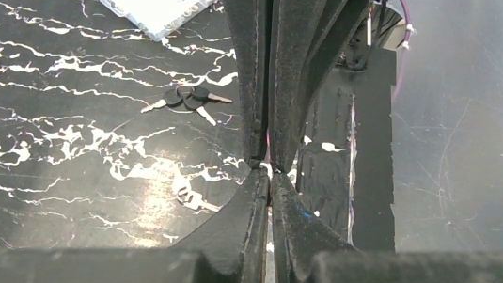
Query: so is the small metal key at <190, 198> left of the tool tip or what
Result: Yes
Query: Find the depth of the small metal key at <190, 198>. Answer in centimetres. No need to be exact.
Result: 46 cm
